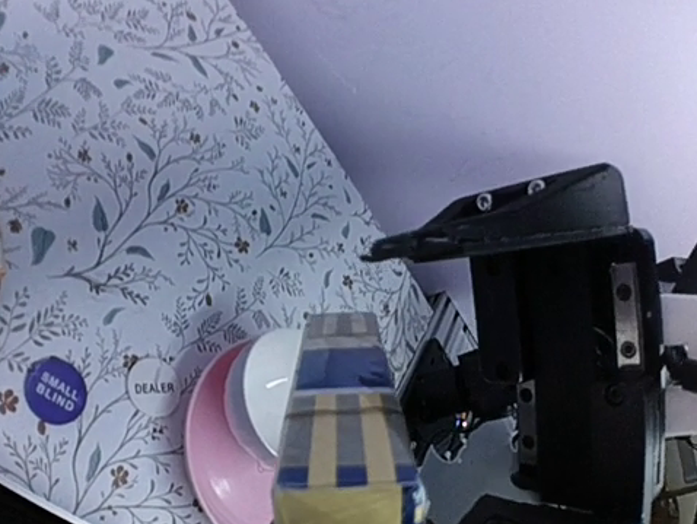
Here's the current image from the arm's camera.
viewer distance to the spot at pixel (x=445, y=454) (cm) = 62.5
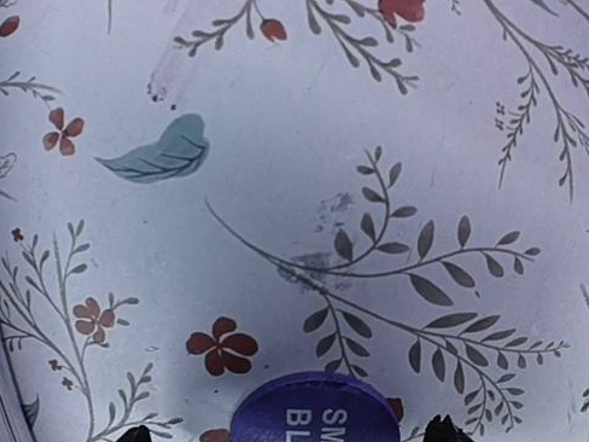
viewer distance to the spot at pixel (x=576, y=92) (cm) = 8.6
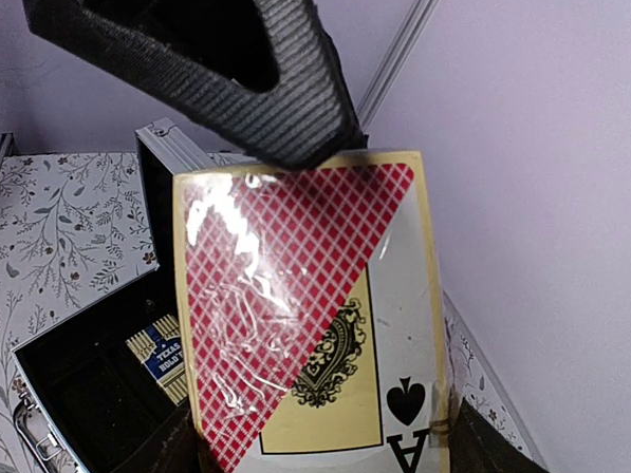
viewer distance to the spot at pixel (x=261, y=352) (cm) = 7.9
